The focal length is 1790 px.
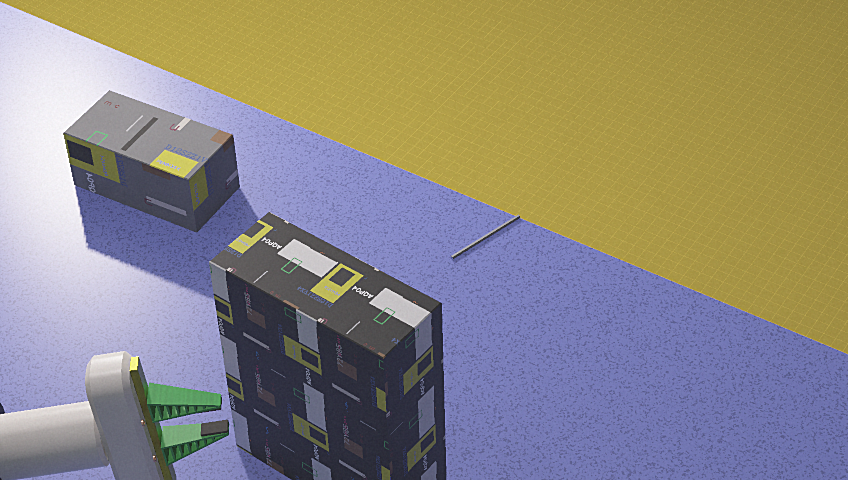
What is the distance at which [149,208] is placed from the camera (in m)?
1.628

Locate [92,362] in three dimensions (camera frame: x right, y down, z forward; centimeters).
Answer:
(-22.9, 8.5, 124.2)

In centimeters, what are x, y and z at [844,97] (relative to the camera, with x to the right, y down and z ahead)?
(71.1, -24.1, 303.2)

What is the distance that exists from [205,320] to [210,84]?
1.613 m

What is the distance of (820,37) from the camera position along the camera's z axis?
124.19 inches

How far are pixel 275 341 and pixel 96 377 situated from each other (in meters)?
0.136

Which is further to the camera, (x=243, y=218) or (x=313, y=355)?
(x=243, y=218)

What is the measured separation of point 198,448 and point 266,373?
0.281ft

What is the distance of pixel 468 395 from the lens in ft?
4.809

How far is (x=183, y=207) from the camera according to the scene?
1.600 metres

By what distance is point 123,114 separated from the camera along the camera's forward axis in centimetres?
163.8

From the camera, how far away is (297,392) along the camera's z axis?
4.328ft

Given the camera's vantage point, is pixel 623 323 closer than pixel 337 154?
Yes

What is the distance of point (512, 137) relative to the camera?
2.979 m

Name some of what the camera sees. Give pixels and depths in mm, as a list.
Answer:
- box (152, 160): 1590 mm

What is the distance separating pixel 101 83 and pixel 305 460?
1.856ft

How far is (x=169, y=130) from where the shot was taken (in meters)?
1.620

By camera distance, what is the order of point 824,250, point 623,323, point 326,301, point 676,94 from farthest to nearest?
1. point 676,94
2. point 824,250
3. point 623,323
4. point 326,301
